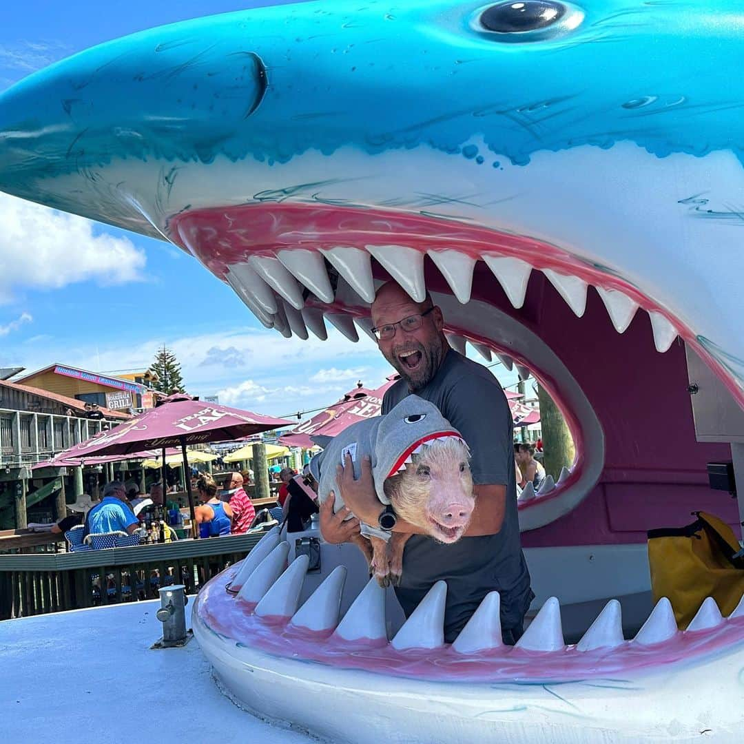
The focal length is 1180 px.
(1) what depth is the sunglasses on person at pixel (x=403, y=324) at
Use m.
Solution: 3.0 m
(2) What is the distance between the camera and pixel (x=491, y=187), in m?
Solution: 2.2 m
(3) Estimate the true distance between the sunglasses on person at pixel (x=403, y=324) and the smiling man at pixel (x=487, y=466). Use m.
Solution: 0.5 m
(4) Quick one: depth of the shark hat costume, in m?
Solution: 2.5 m
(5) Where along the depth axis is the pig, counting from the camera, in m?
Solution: 2.4 m
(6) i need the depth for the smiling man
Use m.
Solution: 2.7 m
